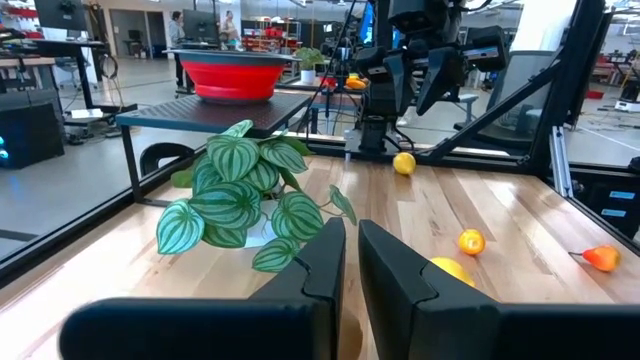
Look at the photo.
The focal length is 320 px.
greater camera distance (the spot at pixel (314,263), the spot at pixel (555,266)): spot at pixel (555,266)
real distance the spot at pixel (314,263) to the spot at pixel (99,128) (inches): 178.8
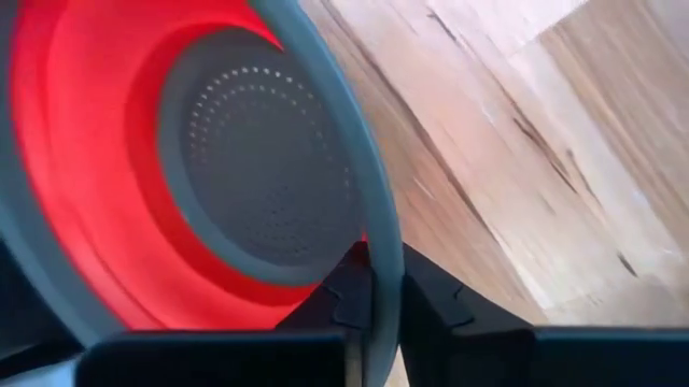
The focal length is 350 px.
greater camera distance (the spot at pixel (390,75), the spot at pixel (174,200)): spot at pixel (174,200)
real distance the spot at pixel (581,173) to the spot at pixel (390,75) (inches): 3.5
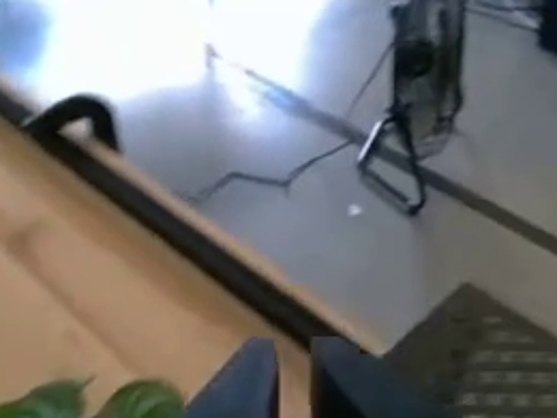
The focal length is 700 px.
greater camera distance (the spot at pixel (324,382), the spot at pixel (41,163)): spot at pixel (41,163)
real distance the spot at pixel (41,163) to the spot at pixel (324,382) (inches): 22.4
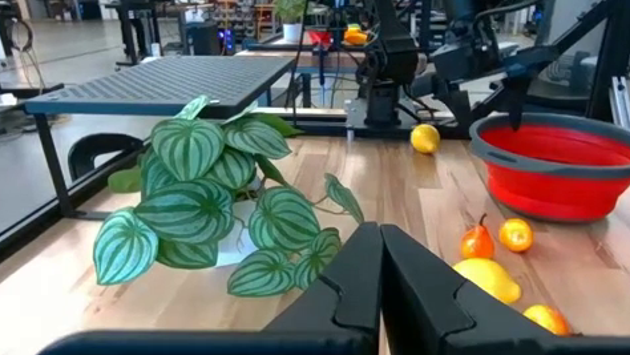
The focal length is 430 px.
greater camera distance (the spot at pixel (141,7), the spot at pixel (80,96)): spot at pixel (141,7)
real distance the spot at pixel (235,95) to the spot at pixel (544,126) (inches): 16.4
